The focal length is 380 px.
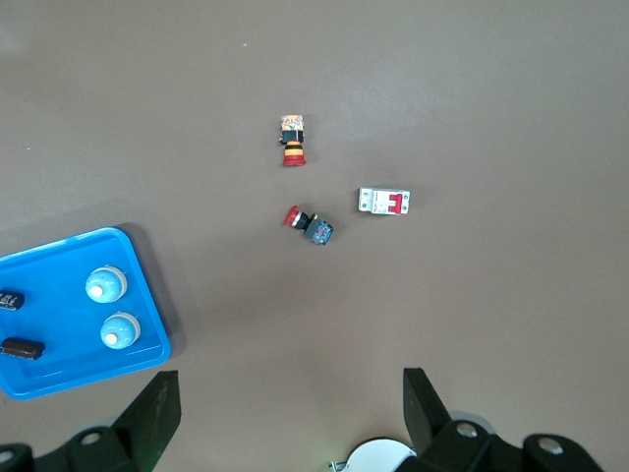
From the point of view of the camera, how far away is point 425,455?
0.09 metres

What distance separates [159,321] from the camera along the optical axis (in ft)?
2.18

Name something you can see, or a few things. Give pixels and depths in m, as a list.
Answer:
- tray (59, 306): 0.693 m

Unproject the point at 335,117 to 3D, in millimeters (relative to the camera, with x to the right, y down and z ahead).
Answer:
(31, -196, 622)

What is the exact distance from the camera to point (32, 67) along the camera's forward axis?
2.009 ft

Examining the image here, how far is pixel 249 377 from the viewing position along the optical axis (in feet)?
2.36

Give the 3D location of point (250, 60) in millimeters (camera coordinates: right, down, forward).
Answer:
(-106, -283, 605)

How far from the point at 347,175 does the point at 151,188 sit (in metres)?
0.34

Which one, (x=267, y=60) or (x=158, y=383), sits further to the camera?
(x=267, y=60)

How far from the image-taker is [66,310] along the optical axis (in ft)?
2.28

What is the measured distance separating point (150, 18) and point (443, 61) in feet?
1.54

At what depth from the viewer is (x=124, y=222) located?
26.07 inches

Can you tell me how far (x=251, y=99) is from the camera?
0.62m

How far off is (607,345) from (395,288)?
1.351 feet

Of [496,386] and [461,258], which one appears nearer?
[461,258]

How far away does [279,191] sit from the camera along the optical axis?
0.65 meters

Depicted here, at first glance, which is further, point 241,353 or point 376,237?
point 241,353

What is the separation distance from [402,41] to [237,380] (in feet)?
2.16
